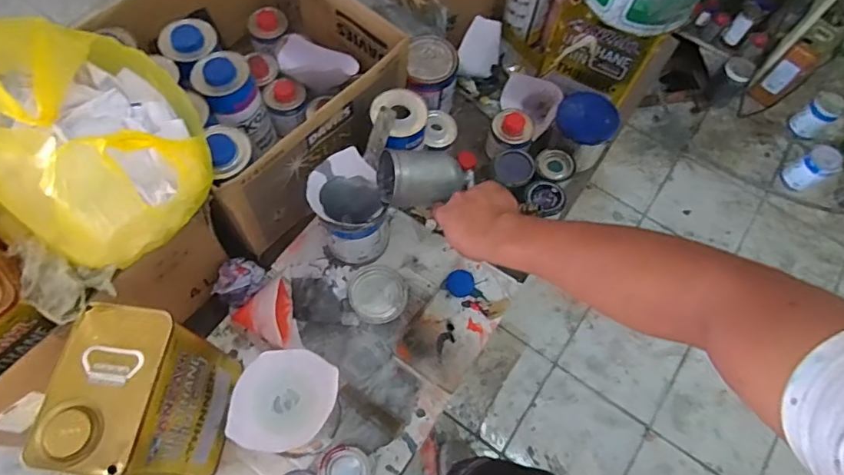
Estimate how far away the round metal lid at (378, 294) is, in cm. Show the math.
Edge pixels: (347, 294), (408, 294)
Real size ≈ 9.9 cm
Size in the image = 408 - 347 = 61 px
Focal length ≈ 510 px
Distance from the camera = focal length × real size / size in the image = 510 × 9.9 / 61 = 82.8 cm
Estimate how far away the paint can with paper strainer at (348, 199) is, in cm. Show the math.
Edge pixels: (330, 156), (370, 263)
Real size ≈ 17.7 cm
Size in the image = √((370 - 330)² + (263 - 156)²) = 114 px
Distance from the camera = focal length × real size / size in the image = 510 × 17.7 / 114 = 79.2 cm
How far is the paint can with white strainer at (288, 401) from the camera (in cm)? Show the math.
Edge pixels: (229, 402), (336, 402)
Real size ≈ 13.9 cm
Size in the image = 336 - 229 = 107 px
Distance from the camera = focal length × real size / size in the image = 510 × 13.9 / 107 = 66.3 cm
